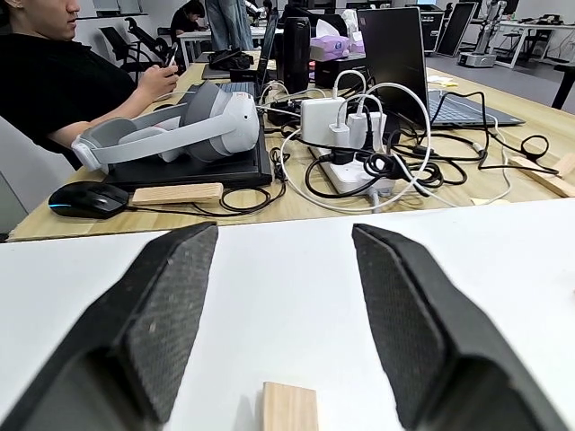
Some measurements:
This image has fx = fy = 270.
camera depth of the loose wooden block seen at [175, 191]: 37 centimeters
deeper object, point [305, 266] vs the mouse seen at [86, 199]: the mouse seen at [86, 199]
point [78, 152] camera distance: 37 centimeters
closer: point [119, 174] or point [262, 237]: point [262, 237]
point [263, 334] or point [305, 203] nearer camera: point [263, 334]
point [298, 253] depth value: 29 centimeters
